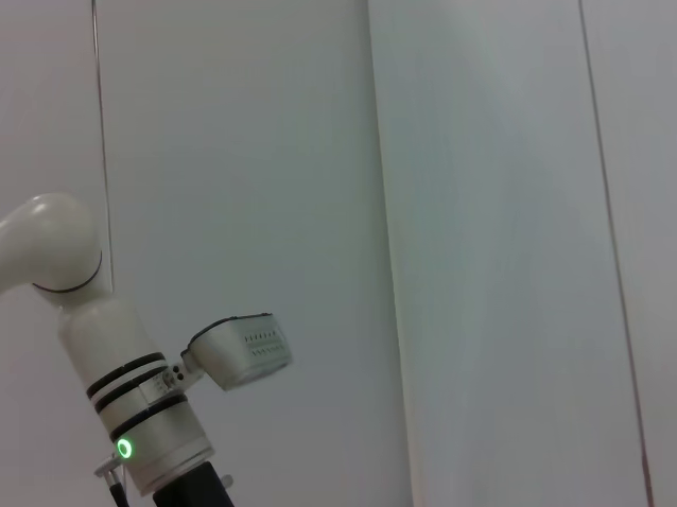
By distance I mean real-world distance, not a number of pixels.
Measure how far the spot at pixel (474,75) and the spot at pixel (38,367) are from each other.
0.627 m

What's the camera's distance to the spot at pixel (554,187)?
0.670 m

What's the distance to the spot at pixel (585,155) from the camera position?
0.645 m

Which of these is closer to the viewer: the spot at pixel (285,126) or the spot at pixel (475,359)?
the spot at pixel (475,359)

